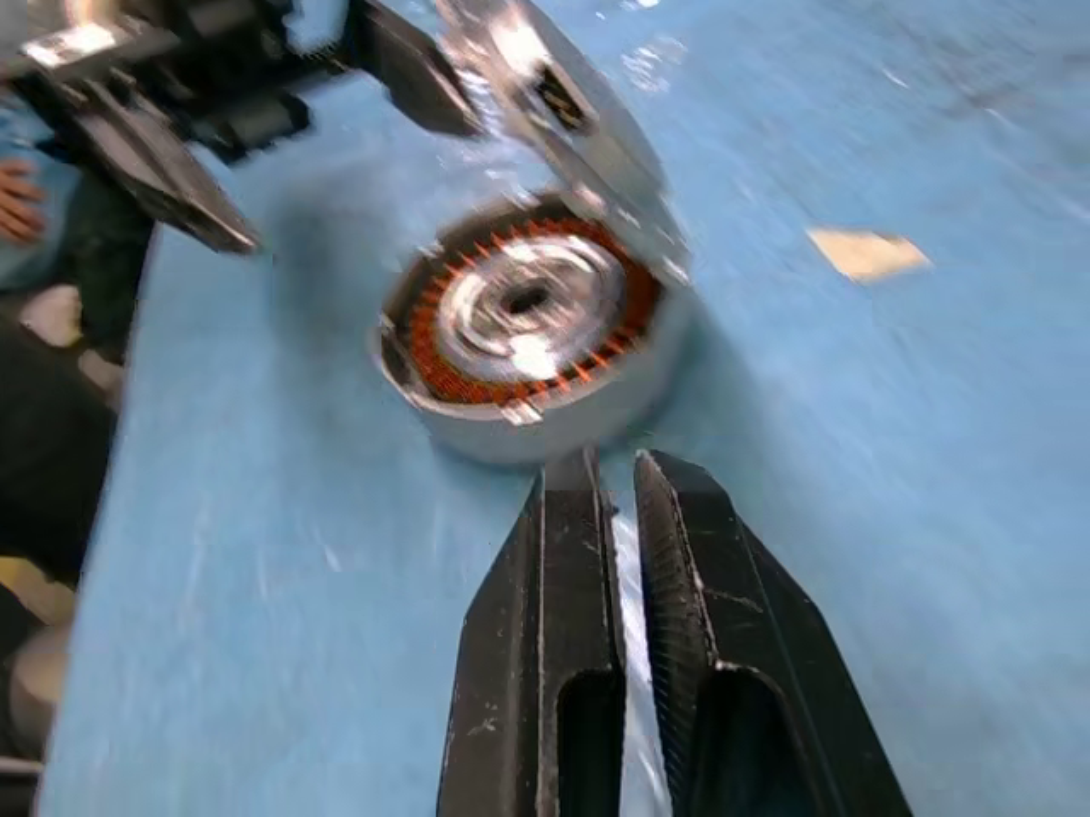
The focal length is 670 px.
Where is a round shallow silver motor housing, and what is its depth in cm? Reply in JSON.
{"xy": [535, 332], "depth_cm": 19.3}
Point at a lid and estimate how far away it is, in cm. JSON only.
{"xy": [562, 106], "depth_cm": 14.3}
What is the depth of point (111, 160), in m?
0.175
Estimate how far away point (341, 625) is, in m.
0.177
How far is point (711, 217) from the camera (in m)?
0.231
